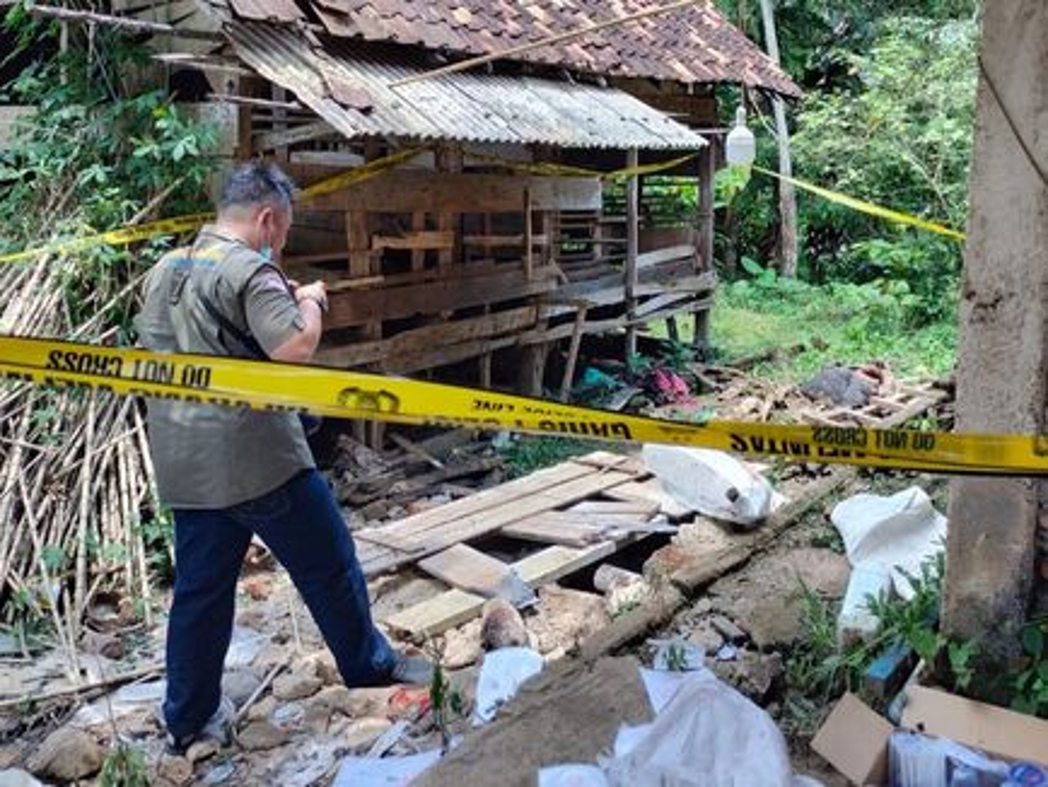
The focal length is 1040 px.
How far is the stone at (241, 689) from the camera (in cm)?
423.8
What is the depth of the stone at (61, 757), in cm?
356.4
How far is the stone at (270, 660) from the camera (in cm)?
451.8
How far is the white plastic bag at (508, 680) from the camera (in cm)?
371.4
